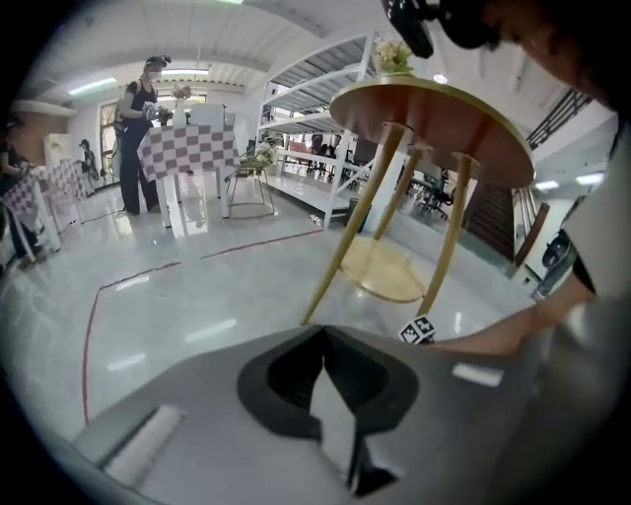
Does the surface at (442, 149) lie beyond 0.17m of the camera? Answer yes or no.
Yes

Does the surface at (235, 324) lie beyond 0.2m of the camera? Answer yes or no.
Yes

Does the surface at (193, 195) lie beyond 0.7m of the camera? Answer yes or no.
Yes

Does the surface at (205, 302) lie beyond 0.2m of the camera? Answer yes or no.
Yes

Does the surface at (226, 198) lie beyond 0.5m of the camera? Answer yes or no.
Yes

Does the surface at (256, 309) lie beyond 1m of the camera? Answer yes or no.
No

